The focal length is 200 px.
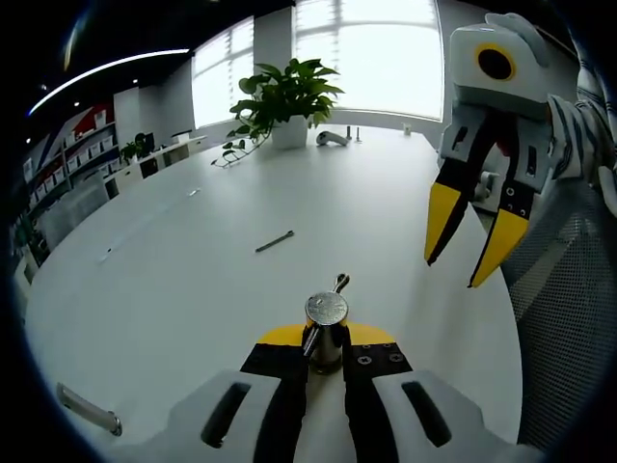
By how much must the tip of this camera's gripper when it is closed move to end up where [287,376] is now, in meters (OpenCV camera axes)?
(-0.016, -0.006, -0.054)

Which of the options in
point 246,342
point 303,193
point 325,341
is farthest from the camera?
point 303,193

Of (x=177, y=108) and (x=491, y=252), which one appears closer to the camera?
(x=491, y=252)

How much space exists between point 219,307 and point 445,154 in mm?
219

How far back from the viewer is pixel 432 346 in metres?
0.123

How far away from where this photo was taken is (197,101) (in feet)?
8.554

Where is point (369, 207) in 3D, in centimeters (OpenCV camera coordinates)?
(7.2, -4.2, 30.1)

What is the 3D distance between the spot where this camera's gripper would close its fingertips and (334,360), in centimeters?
2.2

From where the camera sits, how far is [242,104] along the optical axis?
20.93 inches

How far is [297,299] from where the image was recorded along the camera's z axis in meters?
0.168

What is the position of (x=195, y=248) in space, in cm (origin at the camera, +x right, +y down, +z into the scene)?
(-16.5, 1.7, 22.7)

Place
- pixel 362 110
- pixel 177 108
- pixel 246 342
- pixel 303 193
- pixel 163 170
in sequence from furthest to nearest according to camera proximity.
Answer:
pixel 177 108, pixel 362 110, pixel 163 170, pixel 303 193, pixel 246 342

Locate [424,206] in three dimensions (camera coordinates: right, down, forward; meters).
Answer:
(0.170, -0.048, 0.306)

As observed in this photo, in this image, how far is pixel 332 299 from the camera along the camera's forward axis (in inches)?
3.66

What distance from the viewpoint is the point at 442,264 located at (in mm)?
195

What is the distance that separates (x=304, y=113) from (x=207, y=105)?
3.360 meters

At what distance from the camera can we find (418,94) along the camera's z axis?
1606 mm

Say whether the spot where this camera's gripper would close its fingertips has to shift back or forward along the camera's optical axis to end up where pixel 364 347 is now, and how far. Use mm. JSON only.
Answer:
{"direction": "back", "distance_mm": 38}

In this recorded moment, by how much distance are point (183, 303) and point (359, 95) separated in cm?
238.4

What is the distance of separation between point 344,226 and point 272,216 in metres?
0.105

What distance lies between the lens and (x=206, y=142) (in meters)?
2.462

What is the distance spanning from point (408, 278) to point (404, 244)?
0.182 ft

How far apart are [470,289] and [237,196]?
387 mm

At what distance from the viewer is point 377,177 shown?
0.423 m

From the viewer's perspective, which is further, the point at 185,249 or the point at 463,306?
the point at 185,249

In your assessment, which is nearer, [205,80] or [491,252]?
[491,252]

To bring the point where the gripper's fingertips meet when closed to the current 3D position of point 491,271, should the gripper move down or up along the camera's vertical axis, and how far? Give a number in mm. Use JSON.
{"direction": "up", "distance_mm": 39}
